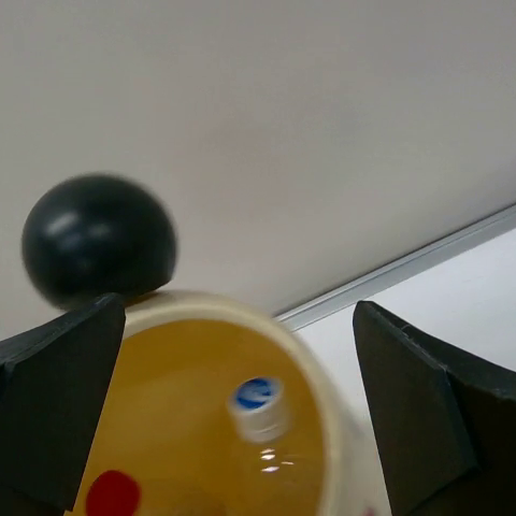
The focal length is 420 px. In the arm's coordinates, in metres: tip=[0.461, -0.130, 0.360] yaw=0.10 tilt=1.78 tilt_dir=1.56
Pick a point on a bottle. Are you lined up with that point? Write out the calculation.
Bottle: at (278, 481)
Going straight down, the gripper lands at: (316, 422)
Error right in the image ≈ -0.037 m
Error up in the image ≈ -0.001 m
Image right, in the arm's axes = (cos(yaw), sin(yaw)) = (cos(0.10), sin(0.10)) = (0.995, 0.100)
Image up, in the arm's axes = (-sin(yaw), cos(yaw)) = (-0.100, 0.995)
Move = error right × image right + error up × image up = -0.037 × (0.995, 0.100) + (-0.001) × (-0.100, 0.995) = (-0.037, -0.005) m
Target = tip + move = (0.461, -0.130) + (-0.037, -0.005) = (0.424, -0.135) m
Length of the move = √((-0.037)² + (-0.005)²) = 0.037 m
Lined up (within 0.02 m)? 0.037 ≥ 0.02, so no
